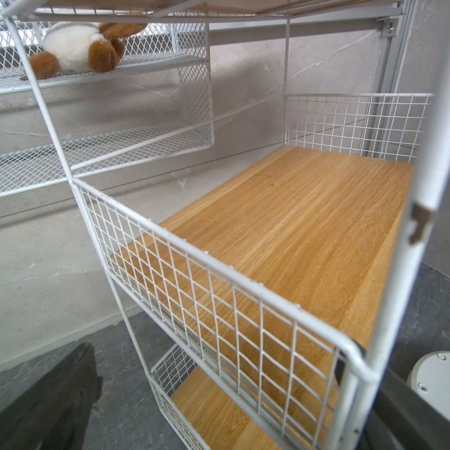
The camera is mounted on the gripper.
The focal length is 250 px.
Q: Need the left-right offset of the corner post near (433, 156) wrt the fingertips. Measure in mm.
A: Right 37 mm.
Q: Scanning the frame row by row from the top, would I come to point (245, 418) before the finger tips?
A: No.
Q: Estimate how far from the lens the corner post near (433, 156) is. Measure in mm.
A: 43 mm.
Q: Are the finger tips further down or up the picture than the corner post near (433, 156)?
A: Down.
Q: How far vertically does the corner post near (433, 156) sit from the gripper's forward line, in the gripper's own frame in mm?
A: Up 77 mm.
